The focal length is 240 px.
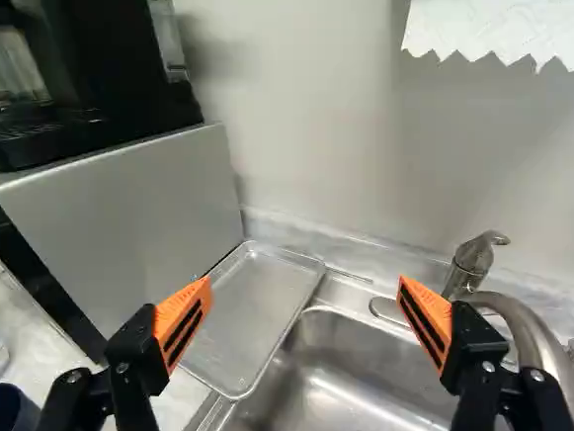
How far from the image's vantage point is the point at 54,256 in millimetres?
287

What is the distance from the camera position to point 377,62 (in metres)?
0.36

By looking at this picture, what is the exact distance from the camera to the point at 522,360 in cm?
18.4

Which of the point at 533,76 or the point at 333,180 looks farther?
the point at 333,180

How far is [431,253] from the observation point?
44.7 centimetres

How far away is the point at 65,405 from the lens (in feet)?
0.29

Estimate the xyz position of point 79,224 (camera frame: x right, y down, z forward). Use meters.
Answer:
(-0.257, 0.012, 0.303)

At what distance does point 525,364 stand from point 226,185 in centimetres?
52.0

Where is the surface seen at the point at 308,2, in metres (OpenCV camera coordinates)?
(0.034, -0.326, 0.370)

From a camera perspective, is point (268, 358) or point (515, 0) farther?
point (268, 358)

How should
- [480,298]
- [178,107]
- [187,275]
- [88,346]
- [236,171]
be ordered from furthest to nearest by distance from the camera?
1. [236,171]
2. [187,275]
3. [178,107]
4. [88,346]
5. [480,298]

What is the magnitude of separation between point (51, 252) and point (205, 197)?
237mm

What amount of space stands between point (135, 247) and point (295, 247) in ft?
1.10

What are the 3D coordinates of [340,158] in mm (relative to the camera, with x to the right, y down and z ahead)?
(105, -110, 460)

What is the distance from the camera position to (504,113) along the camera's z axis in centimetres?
31.2

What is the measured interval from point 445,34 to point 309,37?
0.27 metres

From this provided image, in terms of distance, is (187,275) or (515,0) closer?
(515,0)

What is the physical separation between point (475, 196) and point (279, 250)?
416 mm

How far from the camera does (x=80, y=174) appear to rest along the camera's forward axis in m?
0.30

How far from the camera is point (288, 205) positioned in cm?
57.6

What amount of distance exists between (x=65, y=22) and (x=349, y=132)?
400 mm

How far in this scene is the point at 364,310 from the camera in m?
0.44

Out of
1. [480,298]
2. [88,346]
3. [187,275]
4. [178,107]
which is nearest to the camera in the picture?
[480,298]
